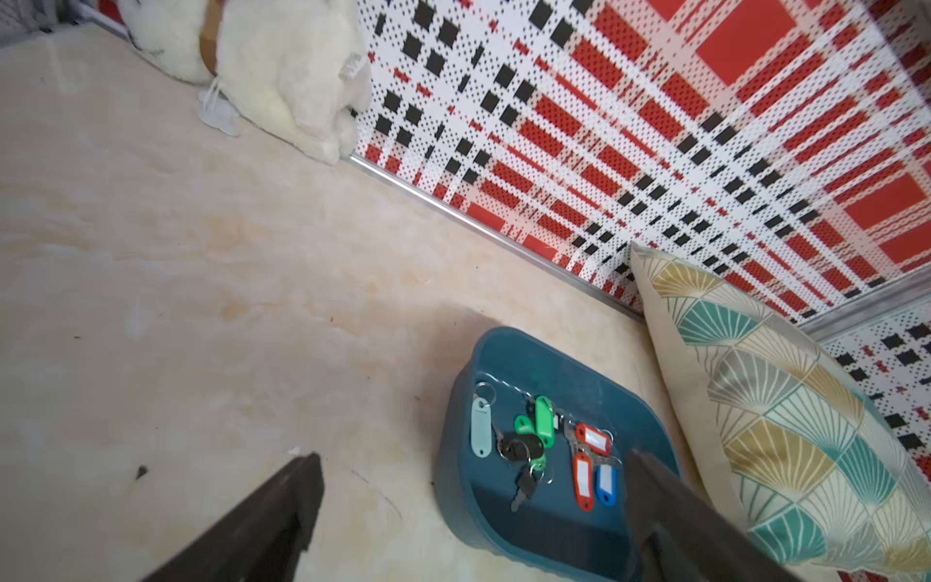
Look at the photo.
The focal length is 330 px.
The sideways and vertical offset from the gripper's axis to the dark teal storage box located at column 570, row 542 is 9.0 centimeters to the right and 23.5 centimeters down.
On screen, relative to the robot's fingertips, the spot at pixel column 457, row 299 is higher.
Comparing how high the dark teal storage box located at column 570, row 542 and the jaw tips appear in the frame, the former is lower.
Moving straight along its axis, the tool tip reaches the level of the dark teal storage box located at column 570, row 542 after 10.2 centimeters.
